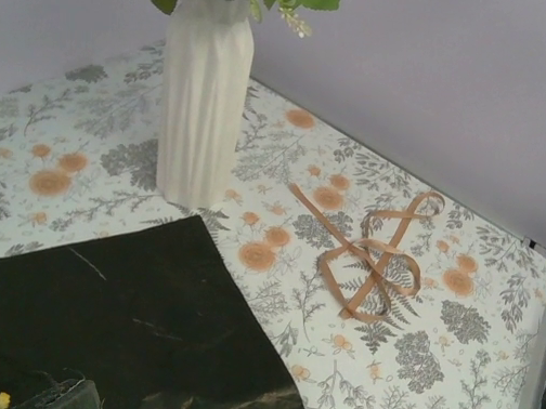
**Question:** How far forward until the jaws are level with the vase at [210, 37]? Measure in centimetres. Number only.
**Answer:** 36.8

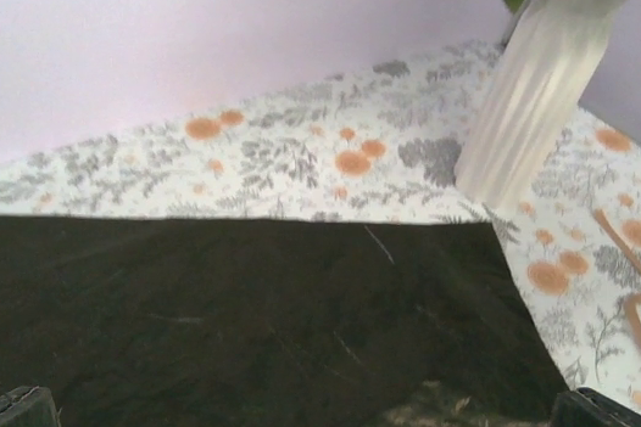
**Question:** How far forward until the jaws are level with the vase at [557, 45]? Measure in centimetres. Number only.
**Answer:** 39.4

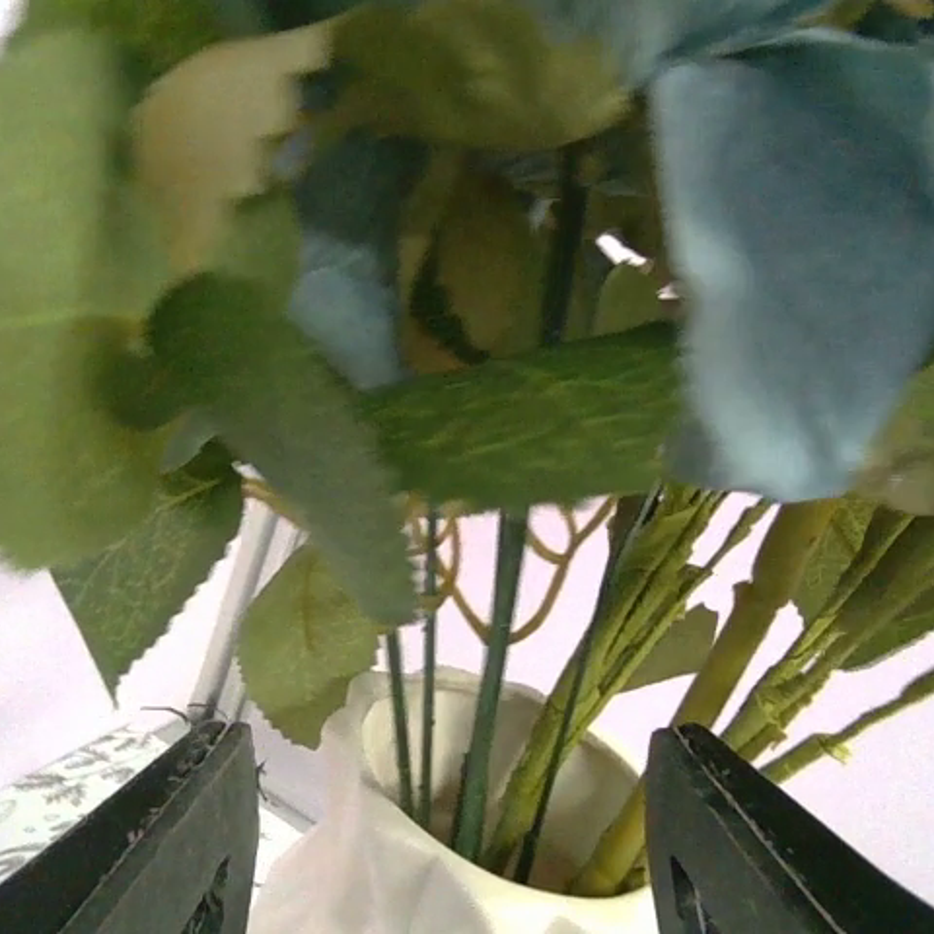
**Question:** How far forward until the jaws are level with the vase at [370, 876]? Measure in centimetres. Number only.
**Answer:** 3.0

